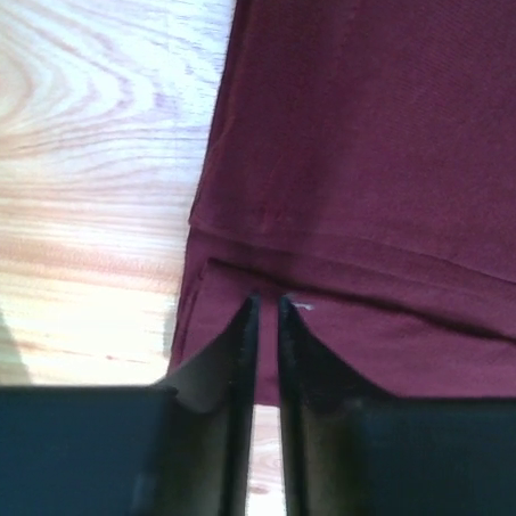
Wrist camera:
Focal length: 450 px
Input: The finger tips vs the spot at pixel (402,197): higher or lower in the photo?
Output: Lower.
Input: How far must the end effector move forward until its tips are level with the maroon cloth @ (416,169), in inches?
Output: About 0.3 inches.
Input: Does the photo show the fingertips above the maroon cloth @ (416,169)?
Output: No.
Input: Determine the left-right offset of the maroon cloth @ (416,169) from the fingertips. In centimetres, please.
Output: Right: 3.9 centimetres.
